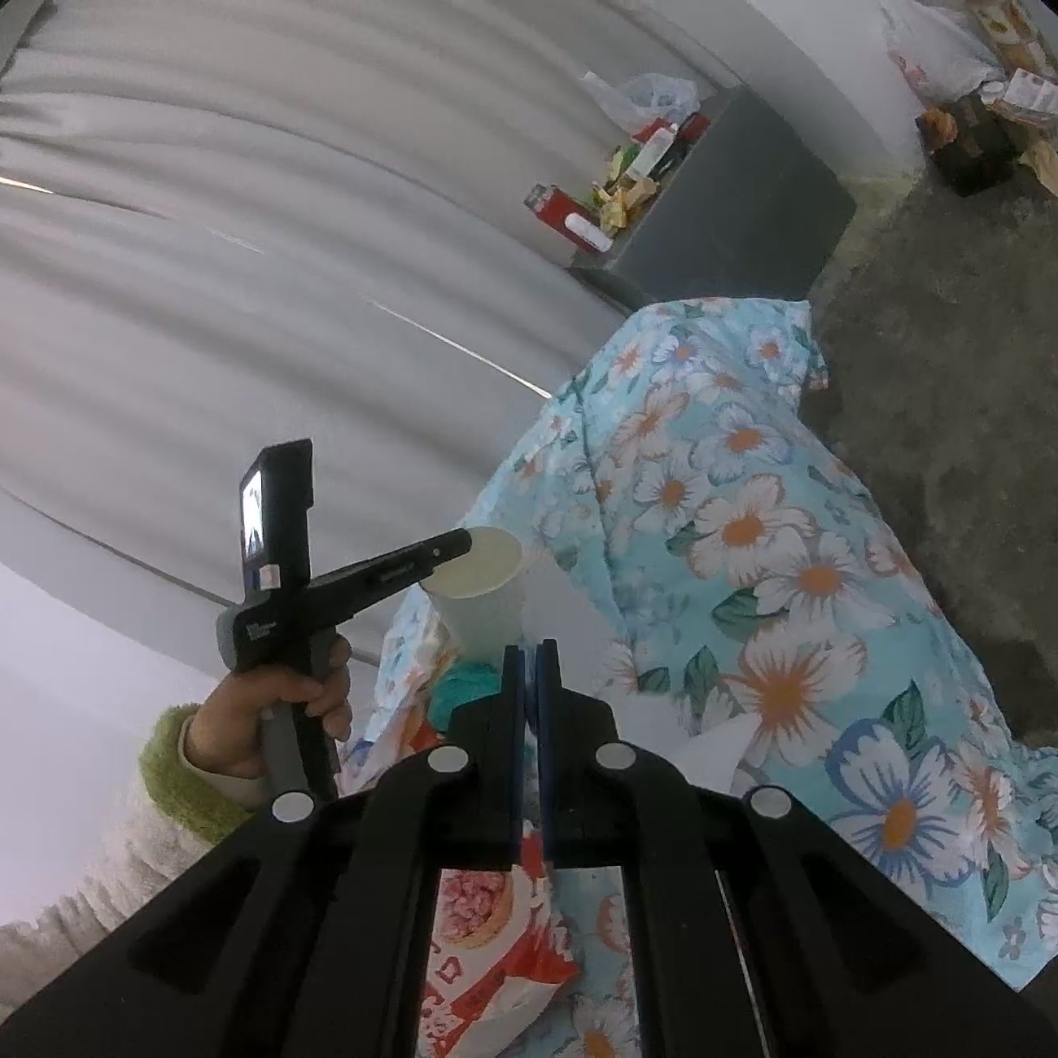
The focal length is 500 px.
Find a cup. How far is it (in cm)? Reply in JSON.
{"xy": [478, 596], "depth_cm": 31.5}
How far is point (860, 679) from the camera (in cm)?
15.0
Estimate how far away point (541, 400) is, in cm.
118.9
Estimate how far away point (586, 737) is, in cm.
8.9
